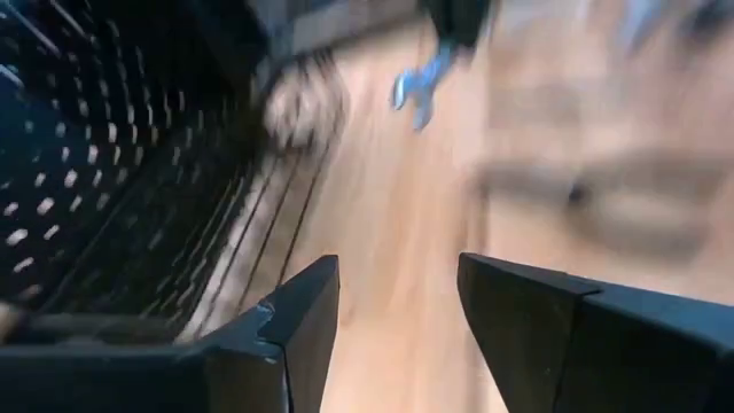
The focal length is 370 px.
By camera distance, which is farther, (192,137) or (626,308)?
(192,137)

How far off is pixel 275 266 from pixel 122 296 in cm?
12.4

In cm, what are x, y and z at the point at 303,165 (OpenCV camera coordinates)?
(-8.0, -5.3, 44.7)

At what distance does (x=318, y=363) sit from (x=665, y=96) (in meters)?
0.34

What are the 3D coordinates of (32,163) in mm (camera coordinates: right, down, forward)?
(-232, -32, 253)

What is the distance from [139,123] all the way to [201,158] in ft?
0.21

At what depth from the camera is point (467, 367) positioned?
217mm

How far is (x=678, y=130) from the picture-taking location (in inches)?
10.25

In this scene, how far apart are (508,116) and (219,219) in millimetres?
302

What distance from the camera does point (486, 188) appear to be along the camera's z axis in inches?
11.91

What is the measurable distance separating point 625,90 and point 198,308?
42.2cm

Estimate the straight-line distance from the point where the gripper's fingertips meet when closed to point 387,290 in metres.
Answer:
0.18

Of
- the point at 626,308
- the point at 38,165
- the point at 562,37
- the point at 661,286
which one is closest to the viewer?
the point at 626,308

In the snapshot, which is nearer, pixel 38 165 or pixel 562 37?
pixel 38 165

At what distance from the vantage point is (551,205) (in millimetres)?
267

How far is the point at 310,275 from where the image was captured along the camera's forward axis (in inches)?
3.47

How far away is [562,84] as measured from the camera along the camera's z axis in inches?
13.45

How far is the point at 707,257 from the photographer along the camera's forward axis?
0.20 meters

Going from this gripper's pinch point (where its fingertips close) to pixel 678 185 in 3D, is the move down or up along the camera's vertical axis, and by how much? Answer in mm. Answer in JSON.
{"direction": "up", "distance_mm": 35}

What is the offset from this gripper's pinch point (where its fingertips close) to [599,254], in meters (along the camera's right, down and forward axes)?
(0.132, 0.008, 0.120)

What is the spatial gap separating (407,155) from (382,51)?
0.26m

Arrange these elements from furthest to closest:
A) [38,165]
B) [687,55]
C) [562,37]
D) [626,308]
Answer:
[562,37]
[687,55]
[38,165]
[626,308]

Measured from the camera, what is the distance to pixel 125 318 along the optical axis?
11.27 inches

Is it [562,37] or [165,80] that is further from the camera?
[562,37]

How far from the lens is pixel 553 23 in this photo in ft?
1.34

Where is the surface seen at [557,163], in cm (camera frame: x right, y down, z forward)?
(14.6, -3.6, 28.8)

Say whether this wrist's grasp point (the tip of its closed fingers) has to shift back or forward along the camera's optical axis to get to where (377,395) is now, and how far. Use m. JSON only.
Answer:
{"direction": "forward", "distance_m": 0.118}
